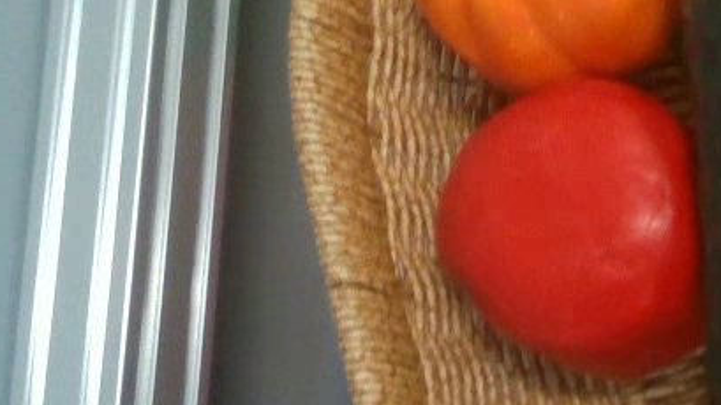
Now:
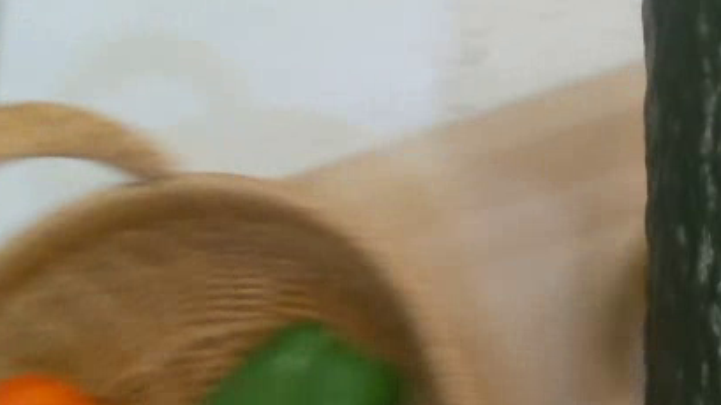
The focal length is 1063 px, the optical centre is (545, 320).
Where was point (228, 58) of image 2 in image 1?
out of view
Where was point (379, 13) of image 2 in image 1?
out of view
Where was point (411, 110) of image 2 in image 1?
out of view
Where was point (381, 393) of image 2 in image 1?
out of view
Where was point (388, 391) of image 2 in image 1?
out of view
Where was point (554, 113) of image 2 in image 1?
out of view
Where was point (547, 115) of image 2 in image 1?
out of view
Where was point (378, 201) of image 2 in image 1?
out of view
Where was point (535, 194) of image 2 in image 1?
out of view
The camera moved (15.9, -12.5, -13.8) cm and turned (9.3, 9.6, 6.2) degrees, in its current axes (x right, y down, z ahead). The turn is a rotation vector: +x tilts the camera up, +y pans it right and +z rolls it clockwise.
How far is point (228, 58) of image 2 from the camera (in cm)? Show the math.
Match in image 1: out of view, so can't triangulate
Estimated depth ≈ 48.7 cm
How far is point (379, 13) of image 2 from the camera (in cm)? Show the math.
Match in image 1: out of view, so can't triangulate
Estimated depth ≈ 47.5 cm
